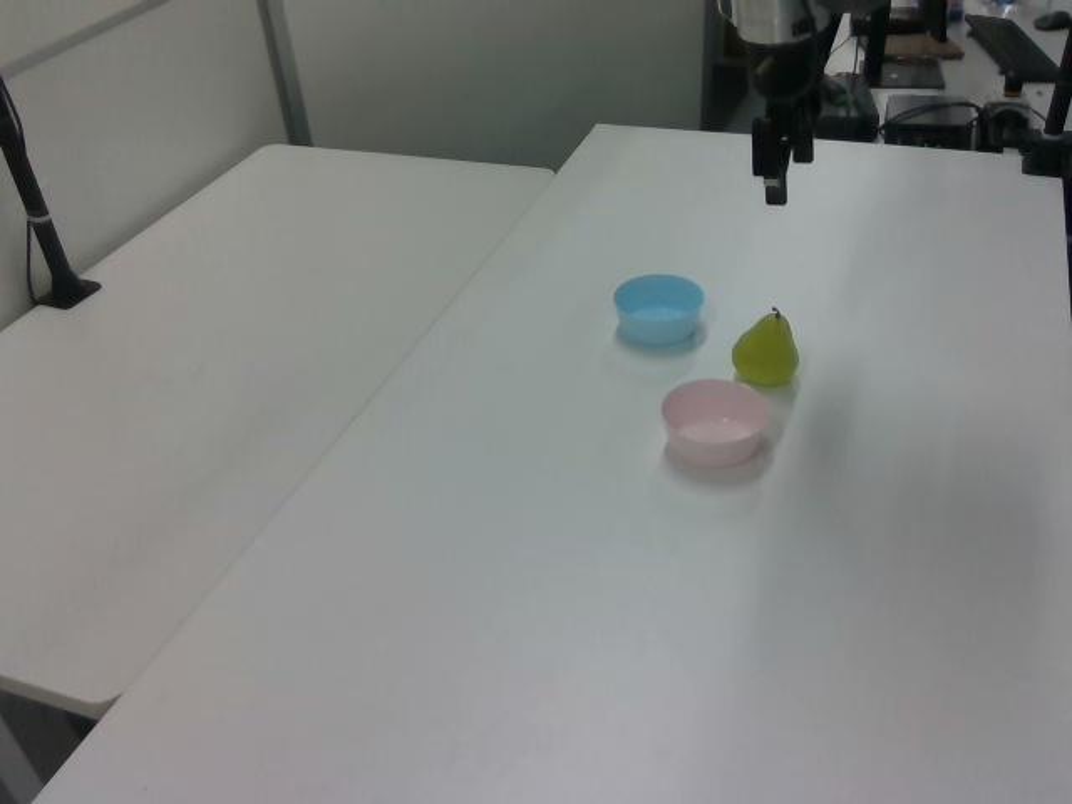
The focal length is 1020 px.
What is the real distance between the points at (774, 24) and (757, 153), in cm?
12.3
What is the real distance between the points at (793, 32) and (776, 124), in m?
0.086
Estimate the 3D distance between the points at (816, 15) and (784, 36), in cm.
3.4
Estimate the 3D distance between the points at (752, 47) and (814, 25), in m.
0.066
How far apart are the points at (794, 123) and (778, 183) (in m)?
0.061
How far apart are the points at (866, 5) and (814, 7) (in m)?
0.112
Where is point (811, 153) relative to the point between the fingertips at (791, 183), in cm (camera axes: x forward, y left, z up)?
1.4, -2.6, 3.6
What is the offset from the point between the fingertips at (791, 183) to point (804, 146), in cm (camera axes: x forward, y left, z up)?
1.3, -1.8, 4.3
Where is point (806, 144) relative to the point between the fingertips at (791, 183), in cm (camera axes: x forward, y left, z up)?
1.1, -1.9, 4.4
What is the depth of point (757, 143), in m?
1.016
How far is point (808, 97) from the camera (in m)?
1.049
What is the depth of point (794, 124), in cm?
103.3
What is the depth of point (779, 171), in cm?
102.6
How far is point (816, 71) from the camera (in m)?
1.003
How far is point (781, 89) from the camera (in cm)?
100.6
